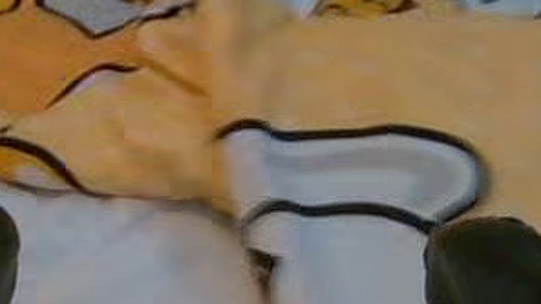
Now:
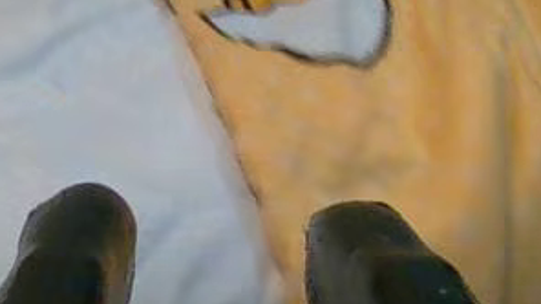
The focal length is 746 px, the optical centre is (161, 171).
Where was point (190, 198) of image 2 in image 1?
out of view
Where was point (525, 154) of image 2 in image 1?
out of view
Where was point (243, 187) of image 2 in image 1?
out of view
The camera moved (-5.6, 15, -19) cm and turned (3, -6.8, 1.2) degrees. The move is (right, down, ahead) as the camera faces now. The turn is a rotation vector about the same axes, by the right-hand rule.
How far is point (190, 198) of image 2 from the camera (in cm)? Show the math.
Match in image 1: out of view, so can't triangulate
Estimated depth ≈ 39.7 cm
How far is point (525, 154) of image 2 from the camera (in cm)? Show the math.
Match in image 1: out of view, so can't triangulate
Estimated depth ≈ 38.2 cm
